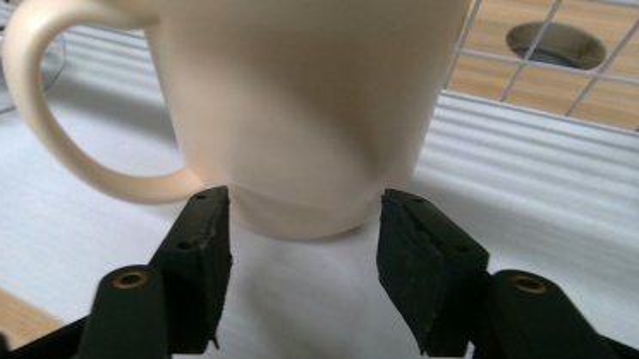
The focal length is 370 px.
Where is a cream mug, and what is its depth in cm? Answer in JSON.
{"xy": [301, 81], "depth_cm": 7.4}
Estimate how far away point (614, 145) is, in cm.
14.3
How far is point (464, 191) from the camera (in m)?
0.134
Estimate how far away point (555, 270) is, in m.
0.115
